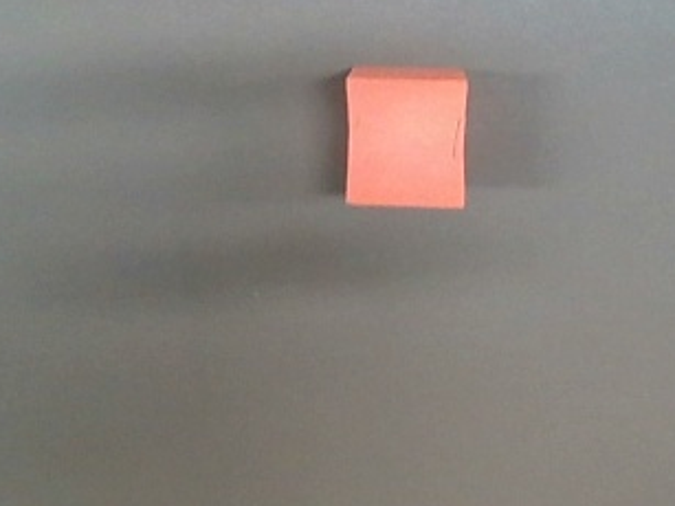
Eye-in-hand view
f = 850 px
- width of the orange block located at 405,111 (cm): 6
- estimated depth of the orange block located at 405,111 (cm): 41
